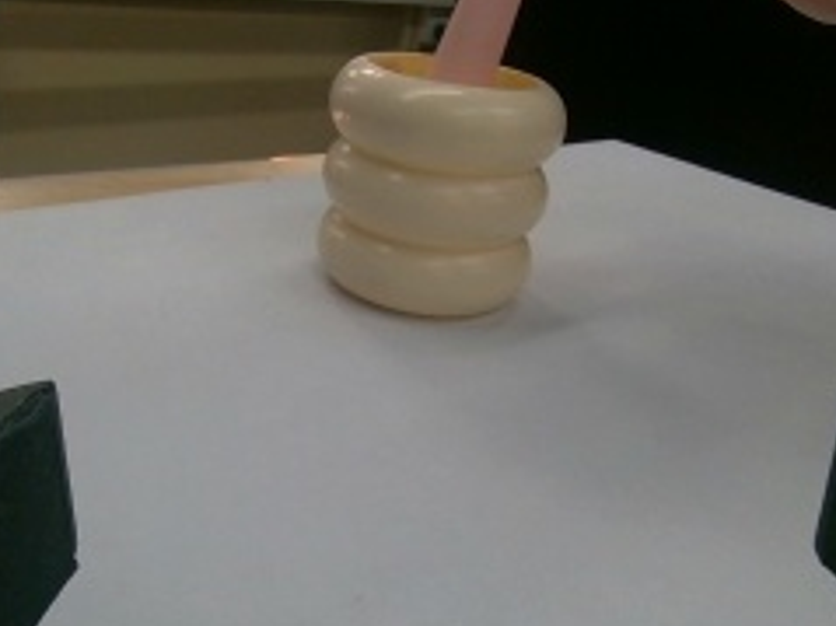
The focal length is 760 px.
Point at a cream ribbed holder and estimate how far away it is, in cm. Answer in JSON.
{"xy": [431, 176], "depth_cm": 31.2}
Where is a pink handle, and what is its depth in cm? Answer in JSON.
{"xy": [470, 54], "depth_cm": 33.2}
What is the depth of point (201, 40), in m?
1.579
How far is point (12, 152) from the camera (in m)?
1.464
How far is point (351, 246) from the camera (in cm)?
33.9
